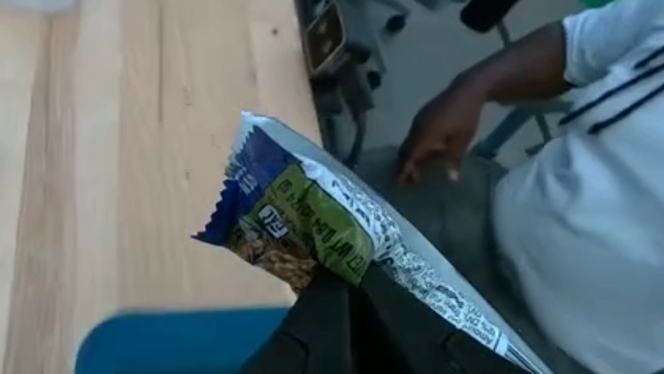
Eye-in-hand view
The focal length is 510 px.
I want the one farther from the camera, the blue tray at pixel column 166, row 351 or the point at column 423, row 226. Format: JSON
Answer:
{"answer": "point at column 423, row 226"}
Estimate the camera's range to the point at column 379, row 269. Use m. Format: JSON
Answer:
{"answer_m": 0.100}
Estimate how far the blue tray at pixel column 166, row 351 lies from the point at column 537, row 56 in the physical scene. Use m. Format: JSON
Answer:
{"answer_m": 0.668}
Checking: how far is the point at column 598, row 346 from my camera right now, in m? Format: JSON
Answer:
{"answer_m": 0.646}
